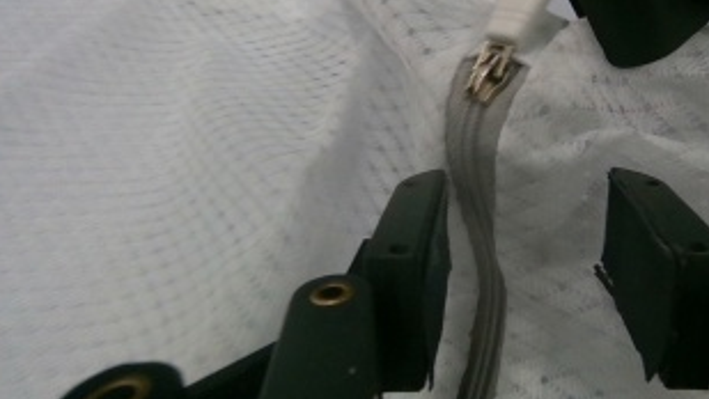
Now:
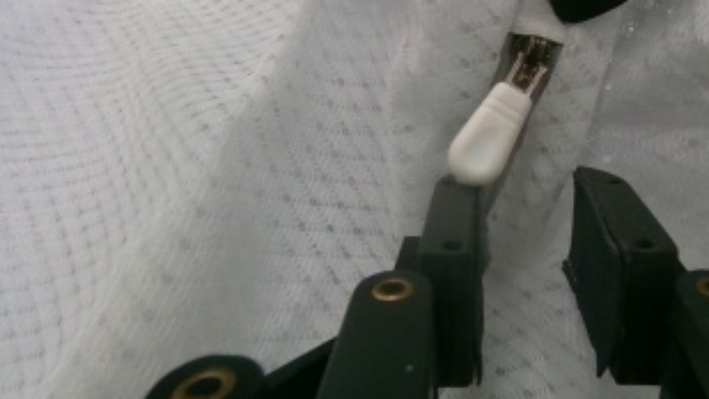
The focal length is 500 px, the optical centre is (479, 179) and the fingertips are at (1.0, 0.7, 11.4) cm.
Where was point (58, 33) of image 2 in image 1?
[101, 62]
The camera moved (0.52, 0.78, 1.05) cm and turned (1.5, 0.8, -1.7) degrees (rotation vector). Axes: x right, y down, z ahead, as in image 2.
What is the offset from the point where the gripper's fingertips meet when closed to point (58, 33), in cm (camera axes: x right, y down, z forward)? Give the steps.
In image 1: (101, 62)
Lens distortion: small
With the camera's turn undone = (101, 62) rotated by (-1.5, -0.8, 1.7) degrees = (96, 63)
Shift in x = 96 - 58 = 38 px
Pixels from centre = 96 - 479 = -383 px
Depth = (focal length * move right - pixels from centre * move ahead) / shift = (500 * 0.52 - (-383) * 1.05) / 38 = (260 - (-402.15)) / 38 = 662.15 / 38 = 17.4 cm
Right of the camera ~ -14.8 cm
Down from the camera ~ -5.2 cm
Offset = (right, down, depth) - fingertips = (-14.8, -5.2, 17.4) - (1.0, 0.7, 11.4) = (-15.8, -5.9, 6.0) cm
If I closed now, would that point be between the fingertips? no
